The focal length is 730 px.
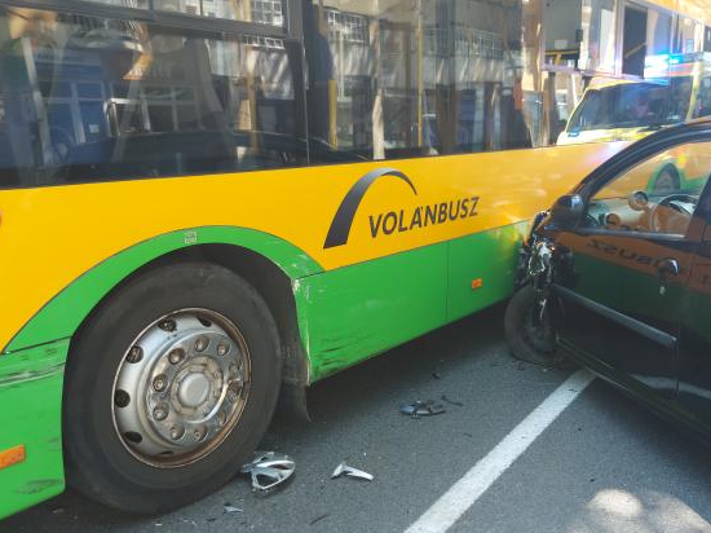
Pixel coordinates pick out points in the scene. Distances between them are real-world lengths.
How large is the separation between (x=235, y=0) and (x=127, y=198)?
1.07 metres

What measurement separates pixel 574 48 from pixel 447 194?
219 centimetres

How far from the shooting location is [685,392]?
3358 millimetres

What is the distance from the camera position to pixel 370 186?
4042 mm

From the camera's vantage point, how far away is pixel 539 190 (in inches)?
230

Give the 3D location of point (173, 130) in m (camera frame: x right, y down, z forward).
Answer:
(-0.75, -0.56, 3.04)

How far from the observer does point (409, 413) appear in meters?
4.37

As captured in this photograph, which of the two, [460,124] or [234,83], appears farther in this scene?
[460,124]

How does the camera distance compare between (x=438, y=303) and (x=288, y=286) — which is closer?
(x=288, y=286)

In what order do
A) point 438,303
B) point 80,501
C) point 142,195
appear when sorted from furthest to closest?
point 438,303, point 80,501, point 142,195

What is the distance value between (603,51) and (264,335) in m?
4.52

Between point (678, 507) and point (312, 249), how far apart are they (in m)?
2.14

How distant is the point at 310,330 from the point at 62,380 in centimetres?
132

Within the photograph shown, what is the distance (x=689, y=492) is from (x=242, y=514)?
7.00 feet

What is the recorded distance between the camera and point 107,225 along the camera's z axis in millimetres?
2817

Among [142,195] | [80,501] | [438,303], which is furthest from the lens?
[438,303]

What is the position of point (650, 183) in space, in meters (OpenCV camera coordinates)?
(1.88, -0.53, 4.54)

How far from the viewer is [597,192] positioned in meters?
4.41

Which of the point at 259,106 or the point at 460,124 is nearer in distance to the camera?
the point at 259,106

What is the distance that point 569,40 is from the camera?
5853 millimetres

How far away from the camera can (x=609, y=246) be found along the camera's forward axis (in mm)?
4065

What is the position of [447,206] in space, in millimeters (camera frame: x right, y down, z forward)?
(602, -390, 4701)

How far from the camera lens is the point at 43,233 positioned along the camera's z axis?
8.60ft
